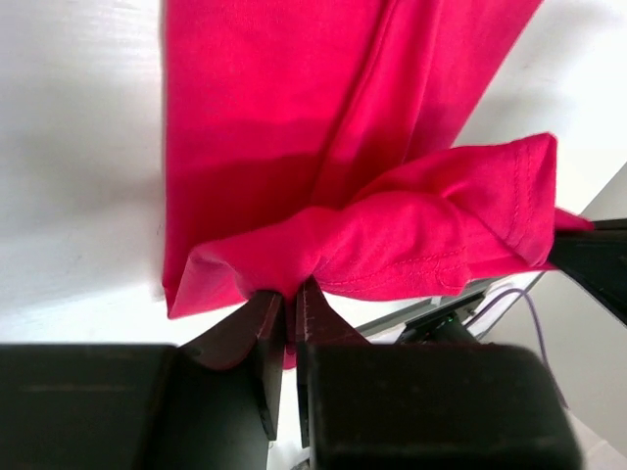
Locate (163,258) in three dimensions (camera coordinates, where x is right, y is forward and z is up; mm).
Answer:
(-80, 214, -11)

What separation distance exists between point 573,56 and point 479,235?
20.1 cm

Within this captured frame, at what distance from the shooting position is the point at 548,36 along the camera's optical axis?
254 millimetres

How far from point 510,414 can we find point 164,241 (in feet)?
0.651

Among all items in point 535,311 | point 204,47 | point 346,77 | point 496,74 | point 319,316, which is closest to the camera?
point 319,316

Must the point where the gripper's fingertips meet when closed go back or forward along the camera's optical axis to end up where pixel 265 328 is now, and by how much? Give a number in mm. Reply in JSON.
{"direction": "back", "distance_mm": 58}

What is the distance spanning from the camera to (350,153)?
224 millimetres

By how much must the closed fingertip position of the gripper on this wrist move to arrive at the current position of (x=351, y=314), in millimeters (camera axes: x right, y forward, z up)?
(53, 260, -64)

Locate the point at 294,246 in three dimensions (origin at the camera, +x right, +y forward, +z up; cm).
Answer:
(-0.4, 14.1, -0.3)

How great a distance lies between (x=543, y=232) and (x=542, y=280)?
2.087ft

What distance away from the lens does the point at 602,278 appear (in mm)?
210

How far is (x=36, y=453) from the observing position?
0.095ft

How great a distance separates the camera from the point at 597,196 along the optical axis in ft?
1.959

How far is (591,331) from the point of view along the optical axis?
26.16 inches

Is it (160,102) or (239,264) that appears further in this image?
(160,102)

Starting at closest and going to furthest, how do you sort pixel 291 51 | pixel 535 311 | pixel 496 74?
pixel 291 51 → pixel 496 74 → pixel 535 311

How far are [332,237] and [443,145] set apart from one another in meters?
0.164

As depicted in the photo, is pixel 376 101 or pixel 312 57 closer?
pixel 312 57

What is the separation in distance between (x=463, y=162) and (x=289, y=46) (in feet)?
0.324

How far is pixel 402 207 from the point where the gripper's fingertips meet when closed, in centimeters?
6.3

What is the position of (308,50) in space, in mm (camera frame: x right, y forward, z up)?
(1, 170, 84)

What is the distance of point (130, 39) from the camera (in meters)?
0.133

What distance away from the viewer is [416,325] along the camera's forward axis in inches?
21.50

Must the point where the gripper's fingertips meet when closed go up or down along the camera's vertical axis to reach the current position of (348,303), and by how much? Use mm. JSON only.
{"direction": "down", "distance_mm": 48}

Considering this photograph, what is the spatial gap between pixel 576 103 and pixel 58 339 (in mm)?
440

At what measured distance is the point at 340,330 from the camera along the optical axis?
3.50 inches

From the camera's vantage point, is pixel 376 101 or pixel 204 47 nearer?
pixel 204 47
